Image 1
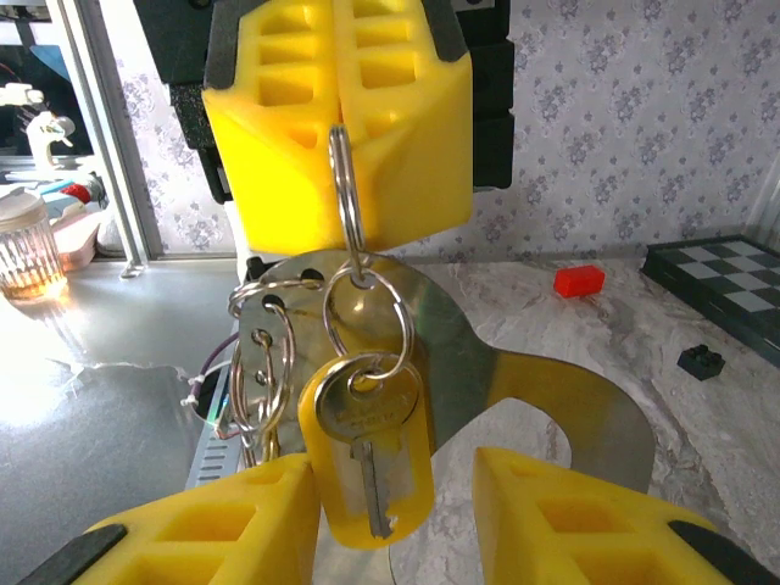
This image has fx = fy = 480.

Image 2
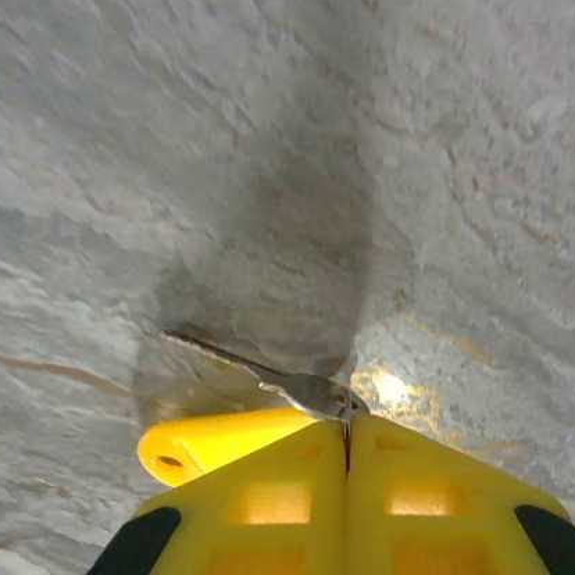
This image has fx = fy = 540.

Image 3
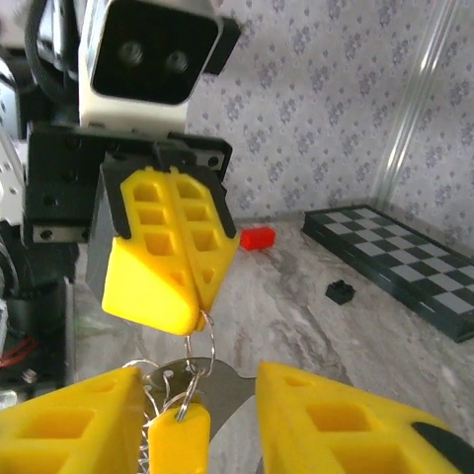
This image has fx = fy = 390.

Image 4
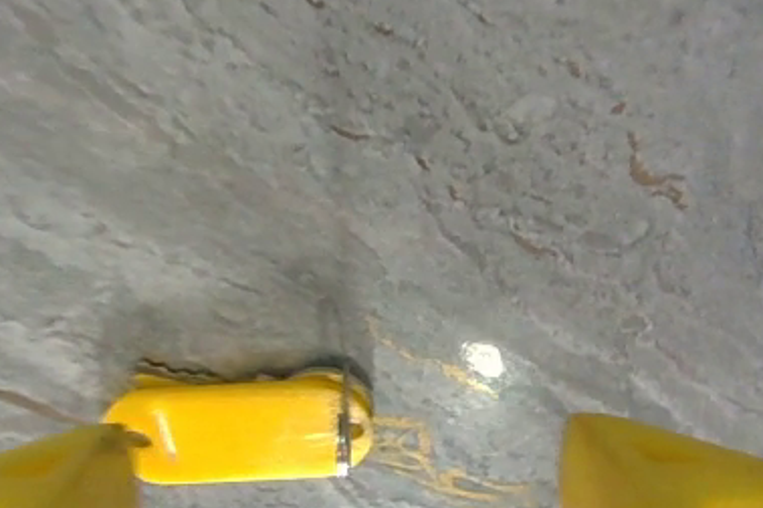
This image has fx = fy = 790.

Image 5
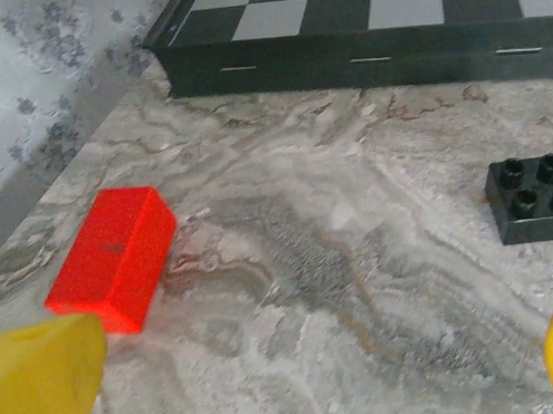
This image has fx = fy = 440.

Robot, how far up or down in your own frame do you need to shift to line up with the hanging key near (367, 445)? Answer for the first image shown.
0.01 metres up
